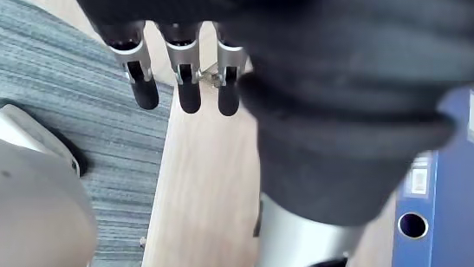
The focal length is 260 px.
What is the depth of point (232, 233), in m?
0.63
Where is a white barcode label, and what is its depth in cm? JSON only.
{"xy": [420, 175], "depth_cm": 26.5}
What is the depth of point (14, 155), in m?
0.13
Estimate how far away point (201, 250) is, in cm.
59.0
